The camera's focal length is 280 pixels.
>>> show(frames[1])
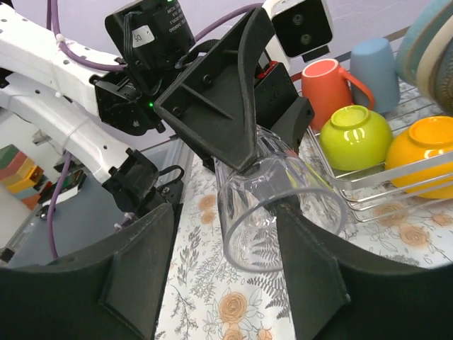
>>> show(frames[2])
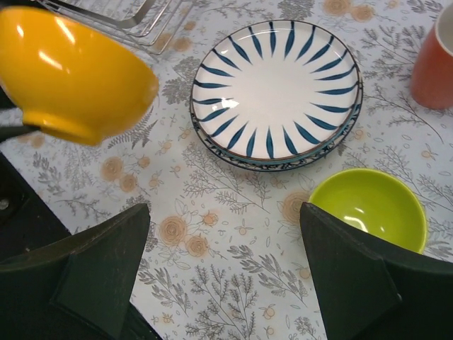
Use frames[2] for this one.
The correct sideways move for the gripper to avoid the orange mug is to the left.
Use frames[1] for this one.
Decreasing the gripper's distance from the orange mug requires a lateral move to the right.
